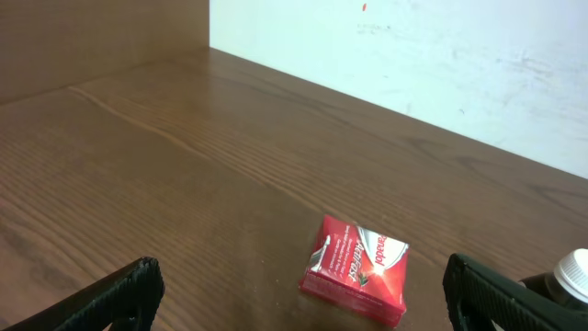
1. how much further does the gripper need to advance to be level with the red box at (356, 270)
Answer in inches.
About 4.5in.
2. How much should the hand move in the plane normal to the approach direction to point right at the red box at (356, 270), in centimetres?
5.0cm right; 11.5cm down.
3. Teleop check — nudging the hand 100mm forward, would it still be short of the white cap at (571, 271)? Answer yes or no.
No.
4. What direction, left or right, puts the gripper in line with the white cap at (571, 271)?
Right.
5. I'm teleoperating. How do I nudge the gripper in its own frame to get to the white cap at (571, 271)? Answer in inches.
7.0in right; 2.9in down; 2.8in forward.
